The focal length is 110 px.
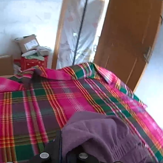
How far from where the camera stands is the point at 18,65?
1.133 meters

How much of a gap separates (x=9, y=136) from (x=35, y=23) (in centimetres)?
125.8

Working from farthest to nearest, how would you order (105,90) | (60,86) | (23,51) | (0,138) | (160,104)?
1. (160,104)
2. (23,51)
3. (105,90)
4. (60,86)
5. (0,138)

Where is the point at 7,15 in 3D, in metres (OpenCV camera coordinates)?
(-0.730, -0.767, 0.888)

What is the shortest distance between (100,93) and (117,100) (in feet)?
0.254

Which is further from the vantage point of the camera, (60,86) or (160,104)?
(160,104)

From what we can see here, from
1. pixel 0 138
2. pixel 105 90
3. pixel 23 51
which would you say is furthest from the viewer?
pixel 23 51

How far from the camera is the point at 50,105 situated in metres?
0.312

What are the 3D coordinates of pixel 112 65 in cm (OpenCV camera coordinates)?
(45.1, -23.8, 161.6)

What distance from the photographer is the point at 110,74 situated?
0.543 m

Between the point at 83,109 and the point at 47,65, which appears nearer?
the point at 83,109

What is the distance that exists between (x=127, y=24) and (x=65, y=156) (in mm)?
1615

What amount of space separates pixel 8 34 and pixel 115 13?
1.488 m

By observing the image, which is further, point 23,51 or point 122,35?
point 122,35

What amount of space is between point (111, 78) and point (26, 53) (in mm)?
892

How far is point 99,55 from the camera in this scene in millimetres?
1923

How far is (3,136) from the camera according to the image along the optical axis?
18.0 cm

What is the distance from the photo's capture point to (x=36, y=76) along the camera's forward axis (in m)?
0.391

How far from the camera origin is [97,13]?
1.691m

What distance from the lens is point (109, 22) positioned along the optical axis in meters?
1.634

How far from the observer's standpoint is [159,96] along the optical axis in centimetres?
119.6

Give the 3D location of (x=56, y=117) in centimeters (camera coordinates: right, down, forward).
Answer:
(-6.5, 9.3, 27.9)

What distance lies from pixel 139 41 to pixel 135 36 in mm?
95
